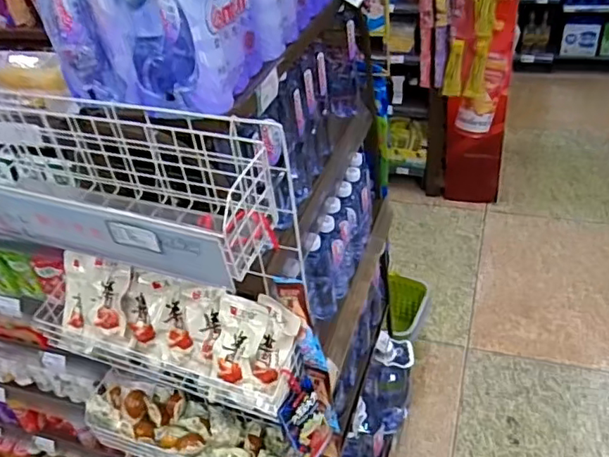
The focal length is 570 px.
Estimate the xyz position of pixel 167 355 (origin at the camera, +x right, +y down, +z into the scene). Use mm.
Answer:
(-196, 182, 810)

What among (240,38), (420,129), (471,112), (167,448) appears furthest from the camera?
(420,129)

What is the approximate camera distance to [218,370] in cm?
75.9

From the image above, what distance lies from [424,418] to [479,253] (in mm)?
804

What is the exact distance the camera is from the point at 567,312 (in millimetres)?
2055

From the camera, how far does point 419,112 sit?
8.358ft

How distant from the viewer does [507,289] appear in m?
2.168

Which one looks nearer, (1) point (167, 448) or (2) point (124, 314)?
(2) point (124, 314)

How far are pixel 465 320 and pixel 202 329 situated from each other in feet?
4.924

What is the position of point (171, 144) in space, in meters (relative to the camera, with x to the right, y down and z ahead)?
(-0.150, -0.095, 0.640)

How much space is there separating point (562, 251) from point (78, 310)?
6.551ft

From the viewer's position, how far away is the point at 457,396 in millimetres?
1846

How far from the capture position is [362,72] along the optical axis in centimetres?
117.0

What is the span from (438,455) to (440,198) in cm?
126.1

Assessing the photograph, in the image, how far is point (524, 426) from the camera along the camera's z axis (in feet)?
5.741

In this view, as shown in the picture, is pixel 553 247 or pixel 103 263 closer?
pixel 103 263

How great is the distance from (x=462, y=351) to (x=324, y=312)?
3.574ft

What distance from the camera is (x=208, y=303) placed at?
0.784 m

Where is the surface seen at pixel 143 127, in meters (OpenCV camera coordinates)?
(-0.181, -0.113, 0.639)

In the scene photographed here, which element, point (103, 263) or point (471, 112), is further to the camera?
point (471, 112)

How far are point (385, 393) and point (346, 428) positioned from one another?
0.967ft

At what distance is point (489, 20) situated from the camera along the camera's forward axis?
2.041 meters

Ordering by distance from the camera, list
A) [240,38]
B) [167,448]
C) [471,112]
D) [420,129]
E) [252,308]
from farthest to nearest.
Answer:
1. [420,129]
2. [471,112]
3. [167,448]
4. [252,308]
5. [240,38]
